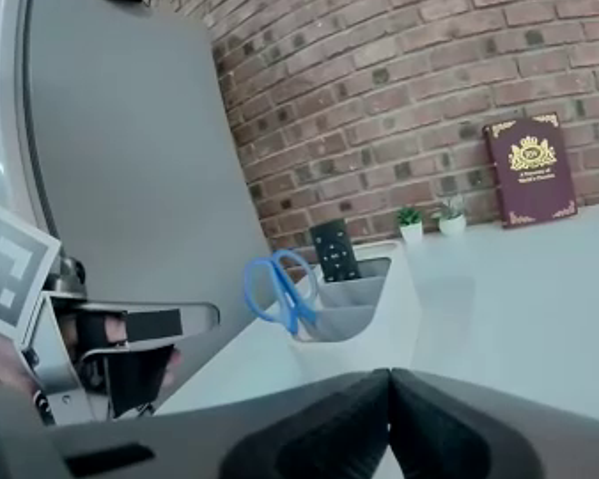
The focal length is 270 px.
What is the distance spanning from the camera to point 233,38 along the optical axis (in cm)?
76.3

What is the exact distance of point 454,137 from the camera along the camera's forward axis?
521 mm

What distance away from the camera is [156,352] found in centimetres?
22.3

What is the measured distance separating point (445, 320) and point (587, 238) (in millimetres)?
315

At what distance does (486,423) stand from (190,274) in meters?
0.638

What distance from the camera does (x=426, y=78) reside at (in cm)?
51.3

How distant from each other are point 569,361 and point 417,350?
160 mm

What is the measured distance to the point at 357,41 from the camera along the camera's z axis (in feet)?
1.872

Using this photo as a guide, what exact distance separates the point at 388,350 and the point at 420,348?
7.9 centimetres

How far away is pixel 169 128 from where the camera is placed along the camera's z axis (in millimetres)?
617

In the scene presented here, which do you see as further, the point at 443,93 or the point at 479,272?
the point at 443,93

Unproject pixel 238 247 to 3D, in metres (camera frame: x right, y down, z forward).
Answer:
(-0.165, 0.021, 0.751)

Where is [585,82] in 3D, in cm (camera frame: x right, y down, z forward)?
(58.4, -36.2, 30.7)

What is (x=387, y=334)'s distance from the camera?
21.4cm

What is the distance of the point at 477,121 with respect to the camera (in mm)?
479

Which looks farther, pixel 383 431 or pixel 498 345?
pixel 498 345

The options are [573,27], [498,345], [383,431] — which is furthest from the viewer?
[573,27]

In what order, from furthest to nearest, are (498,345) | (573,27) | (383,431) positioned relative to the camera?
(573,27)
(498,345)
(383,431)

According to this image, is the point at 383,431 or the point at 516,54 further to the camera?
the point at 516,54

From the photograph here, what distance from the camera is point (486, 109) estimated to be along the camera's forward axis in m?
0.459

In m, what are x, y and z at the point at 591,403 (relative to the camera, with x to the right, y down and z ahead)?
(0.208, 0.133, 0.103)

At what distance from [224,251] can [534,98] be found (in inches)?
32.60

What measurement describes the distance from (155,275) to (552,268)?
0.705m
